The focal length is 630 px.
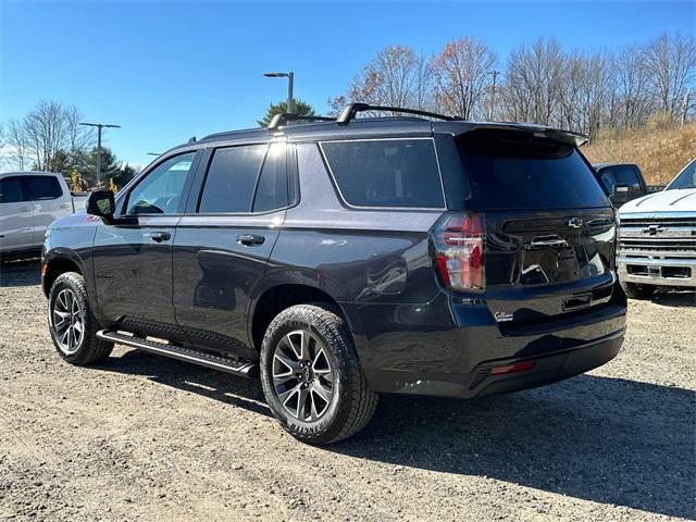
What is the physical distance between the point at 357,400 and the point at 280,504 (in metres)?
0.74

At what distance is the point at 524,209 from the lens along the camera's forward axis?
136 inches

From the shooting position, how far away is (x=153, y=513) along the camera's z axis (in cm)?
303

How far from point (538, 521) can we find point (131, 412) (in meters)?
2.84

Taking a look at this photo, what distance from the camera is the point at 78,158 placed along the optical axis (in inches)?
2281

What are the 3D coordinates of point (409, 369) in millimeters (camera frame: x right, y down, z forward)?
(333, 586, 3406)

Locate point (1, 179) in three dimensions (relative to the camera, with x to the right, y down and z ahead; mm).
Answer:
(-6956, -1627, 12641)

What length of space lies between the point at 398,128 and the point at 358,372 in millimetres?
1428

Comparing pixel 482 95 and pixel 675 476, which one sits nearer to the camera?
pixel 675 476

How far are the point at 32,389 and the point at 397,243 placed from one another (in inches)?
133

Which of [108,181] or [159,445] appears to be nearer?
[159,445]

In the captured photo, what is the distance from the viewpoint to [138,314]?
16.4 feet

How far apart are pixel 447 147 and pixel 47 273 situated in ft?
14.4

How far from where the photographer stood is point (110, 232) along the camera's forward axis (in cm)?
526

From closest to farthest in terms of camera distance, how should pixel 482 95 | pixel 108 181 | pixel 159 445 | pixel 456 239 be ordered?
pixel 456 239 → pixel 159 445 → pixel 482 95 → pixel 108 181

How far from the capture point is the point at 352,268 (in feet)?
11.6

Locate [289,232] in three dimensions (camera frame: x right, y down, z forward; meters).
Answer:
(-0.36, -0.18, 3.94)

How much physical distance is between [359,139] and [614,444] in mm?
2447

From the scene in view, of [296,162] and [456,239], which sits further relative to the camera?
[296,162]

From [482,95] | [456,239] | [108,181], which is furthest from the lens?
[108,181]

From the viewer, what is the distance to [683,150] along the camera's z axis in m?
30.6

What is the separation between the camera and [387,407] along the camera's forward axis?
14.9 feet

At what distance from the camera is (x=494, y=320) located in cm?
324
